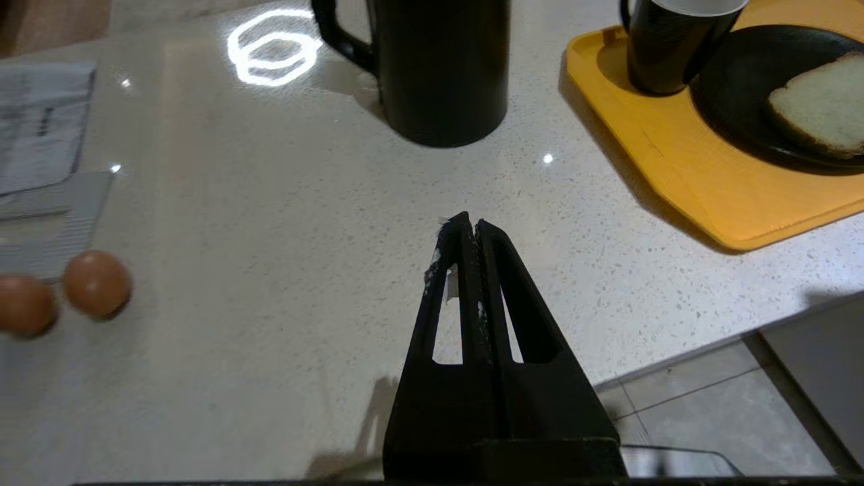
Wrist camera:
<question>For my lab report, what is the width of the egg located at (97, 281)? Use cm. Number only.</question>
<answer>5.2</answer>
